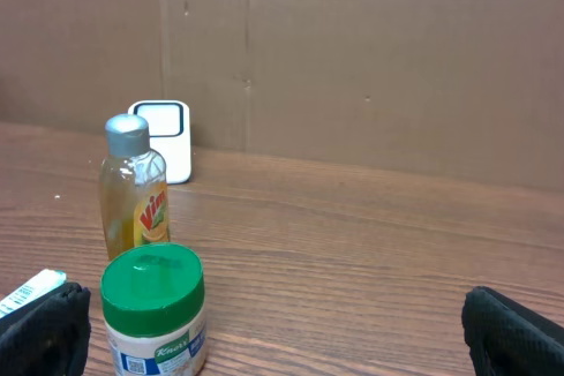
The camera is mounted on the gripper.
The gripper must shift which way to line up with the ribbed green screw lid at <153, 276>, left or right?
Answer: left
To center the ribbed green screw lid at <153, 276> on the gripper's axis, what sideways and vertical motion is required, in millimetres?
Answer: left 87 millimeters, then down 97 millimeters
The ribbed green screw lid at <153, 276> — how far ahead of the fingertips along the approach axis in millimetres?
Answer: 122 millimeters
